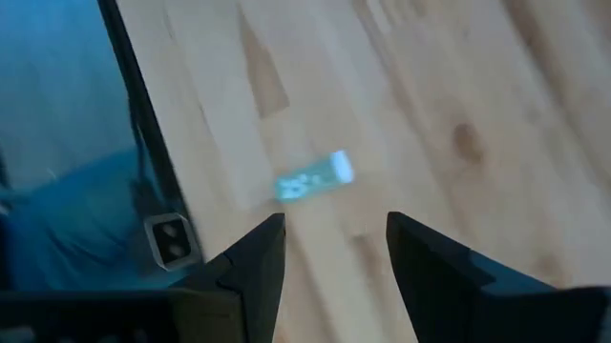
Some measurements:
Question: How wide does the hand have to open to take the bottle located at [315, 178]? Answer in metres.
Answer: Something like 0.024 metres.

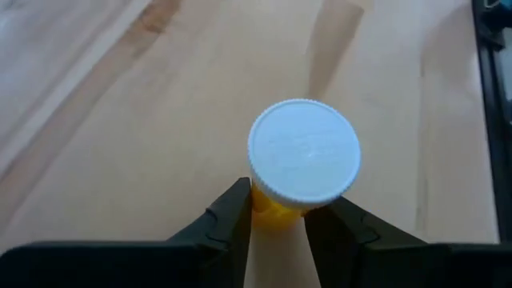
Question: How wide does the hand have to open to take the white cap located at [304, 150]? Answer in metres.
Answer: Something like 0.029 metres.

